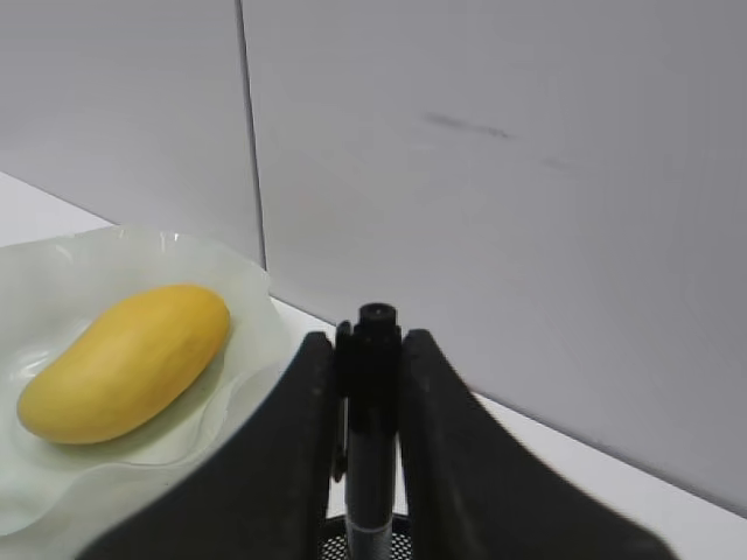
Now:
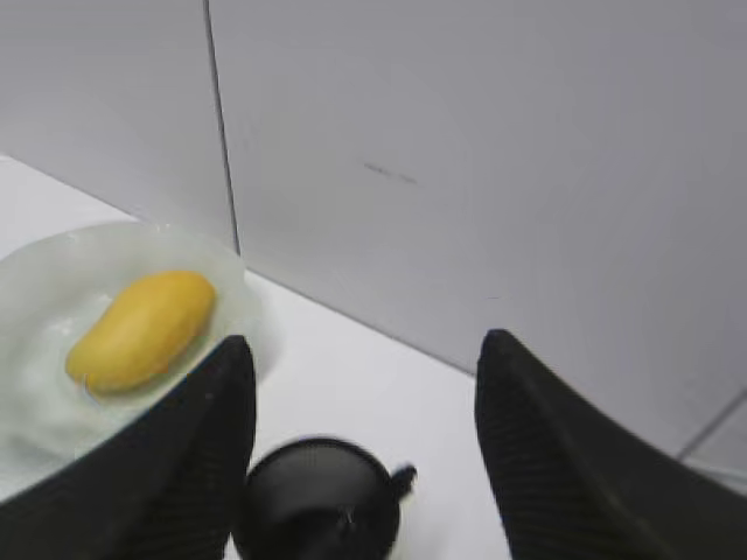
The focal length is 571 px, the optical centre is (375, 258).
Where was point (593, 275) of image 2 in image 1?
out of view
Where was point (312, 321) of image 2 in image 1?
hidden
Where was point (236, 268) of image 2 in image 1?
[260, 285]
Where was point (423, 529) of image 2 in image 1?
out of view
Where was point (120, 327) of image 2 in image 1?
[96, 351]
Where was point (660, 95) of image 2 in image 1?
out of view
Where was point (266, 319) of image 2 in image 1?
hidden
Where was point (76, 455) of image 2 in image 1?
[4, 535]
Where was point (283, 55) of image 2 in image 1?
out of view
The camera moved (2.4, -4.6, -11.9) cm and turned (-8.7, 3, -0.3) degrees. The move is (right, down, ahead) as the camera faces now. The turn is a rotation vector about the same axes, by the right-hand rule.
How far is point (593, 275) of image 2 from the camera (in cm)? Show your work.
Match in image 1: out of view, so can't triangulate
Depth ≈ 34.0 cm
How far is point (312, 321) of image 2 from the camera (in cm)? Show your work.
Match in image 1: hidden, so can't triangulate
Depth ≈ 48.5 cm
